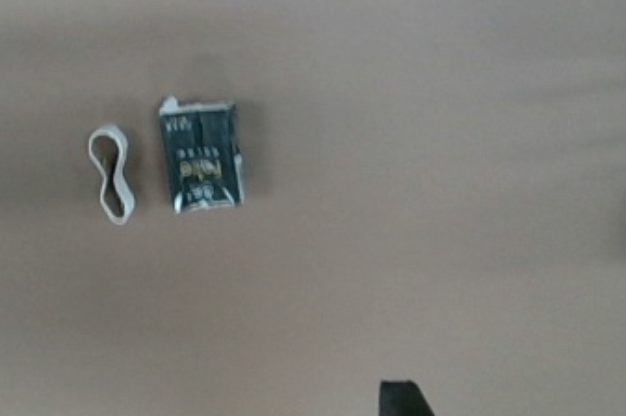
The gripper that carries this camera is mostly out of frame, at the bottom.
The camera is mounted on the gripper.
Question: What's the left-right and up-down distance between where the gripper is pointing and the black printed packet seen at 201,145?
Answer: 0.4 cm to the right, 1.4 cm up

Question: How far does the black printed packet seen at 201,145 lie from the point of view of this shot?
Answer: approximately 49.5 cm

